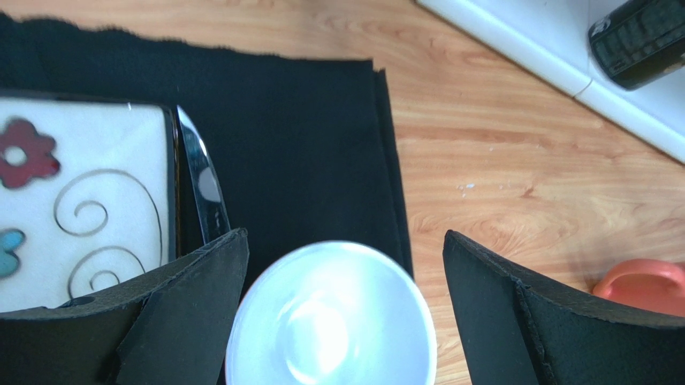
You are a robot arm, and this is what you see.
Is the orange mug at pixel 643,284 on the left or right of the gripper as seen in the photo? right
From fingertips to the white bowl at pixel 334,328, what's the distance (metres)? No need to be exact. about 0.11 m
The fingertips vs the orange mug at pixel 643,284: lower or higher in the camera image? higher
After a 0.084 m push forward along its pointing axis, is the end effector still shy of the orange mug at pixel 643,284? no
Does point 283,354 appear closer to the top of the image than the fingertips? no
